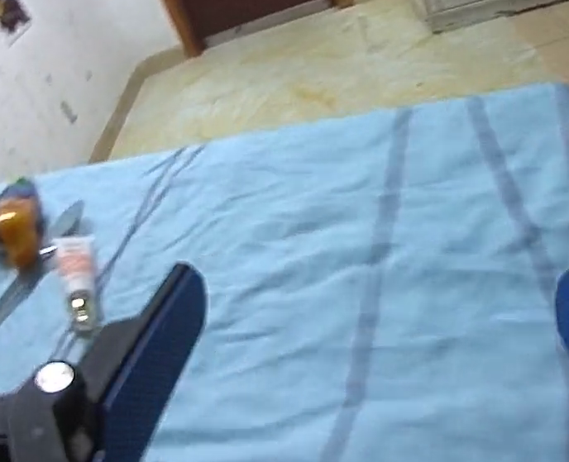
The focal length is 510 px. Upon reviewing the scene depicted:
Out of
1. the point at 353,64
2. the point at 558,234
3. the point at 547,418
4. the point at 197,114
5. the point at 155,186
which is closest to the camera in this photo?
the point at 547,418

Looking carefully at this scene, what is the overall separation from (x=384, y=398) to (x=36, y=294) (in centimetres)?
23.5

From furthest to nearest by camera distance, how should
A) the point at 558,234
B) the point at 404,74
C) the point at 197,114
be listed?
the point at 197,114, the point at 404,74, the point at 558,234

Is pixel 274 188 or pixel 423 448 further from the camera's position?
pixel 274 188

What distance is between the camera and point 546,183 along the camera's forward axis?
215 millimetres

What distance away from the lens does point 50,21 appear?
1.85 metres

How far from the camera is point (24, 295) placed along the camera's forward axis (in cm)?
30.9

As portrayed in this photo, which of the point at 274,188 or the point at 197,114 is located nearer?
the point at 274,188

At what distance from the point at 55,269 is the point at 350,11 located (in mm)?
2313

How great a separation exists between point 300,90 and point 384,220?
5.823 feet

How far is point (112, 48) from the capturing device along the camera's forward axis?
7.778 ft

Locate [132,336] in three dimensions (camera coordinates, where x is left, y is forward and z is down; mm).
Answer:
(30, 94, 21)

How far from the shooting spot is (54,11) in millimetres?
1894

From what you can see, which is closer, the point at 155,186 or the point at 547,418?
the point at 547,418

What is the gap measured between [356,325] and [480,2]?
1965 millimetres

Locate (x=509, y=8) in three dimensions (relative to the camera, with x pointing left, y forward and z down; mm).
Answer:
(-894, 1767, -890)

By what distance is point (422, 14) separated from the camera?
1.95m

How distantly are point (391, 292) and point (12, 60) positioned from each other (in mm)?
1840

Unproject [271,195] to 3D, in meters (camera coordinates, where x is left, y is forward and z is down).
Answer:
(0.007, 0.284, -0.020)

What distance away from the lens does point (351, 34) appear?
2.12 metres

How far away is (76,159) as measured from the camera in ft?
6.27

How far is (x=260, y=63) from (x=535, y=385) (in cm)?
223.6

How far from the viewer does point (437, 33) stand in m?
1.87
